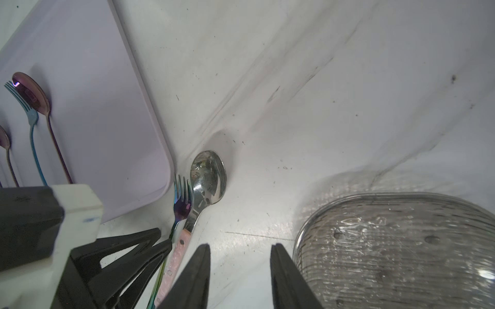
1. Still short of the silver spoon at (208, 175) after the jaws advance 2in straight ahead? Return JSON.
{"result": true}
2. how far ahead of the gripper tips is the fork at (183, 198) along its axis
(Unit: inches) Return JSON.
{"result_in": 3.1}
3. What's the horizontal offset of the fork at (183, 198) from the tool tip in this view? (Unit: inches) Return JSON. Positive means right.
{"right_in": -2.5}
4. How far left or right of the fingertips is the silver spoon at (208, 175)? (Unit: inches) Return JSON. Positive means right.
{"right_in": -1.3}
